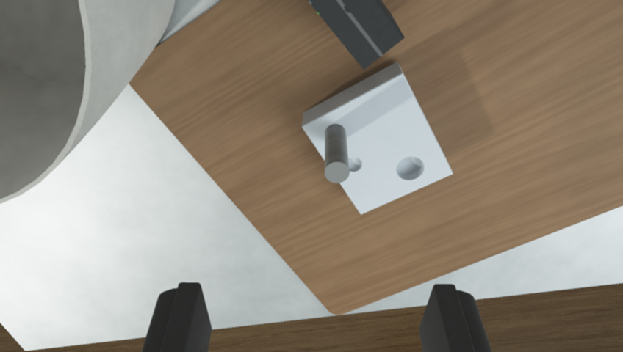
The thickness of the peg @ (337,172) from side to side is 0.5 inches.
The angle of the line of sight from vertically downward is 33 deg.
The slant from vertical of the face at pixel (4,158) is 3 deg.
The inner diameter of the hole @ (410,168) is 0.7 inches.
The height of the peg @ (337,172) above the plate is 1.7 inches.
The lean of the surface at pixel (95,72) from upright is 1 deg.
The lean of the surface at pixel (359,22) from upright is 90 deg.
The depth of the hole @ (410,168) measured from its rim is 0.3 inches.
